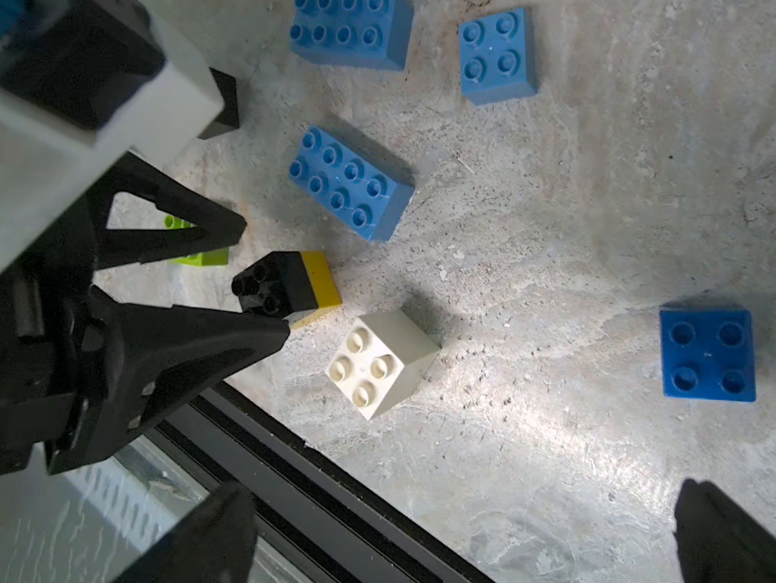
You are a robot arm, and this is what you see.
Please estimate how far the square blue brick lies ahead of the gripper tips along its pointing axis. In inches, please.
3.1

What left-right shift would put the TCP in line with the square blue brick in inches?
right: 3.7

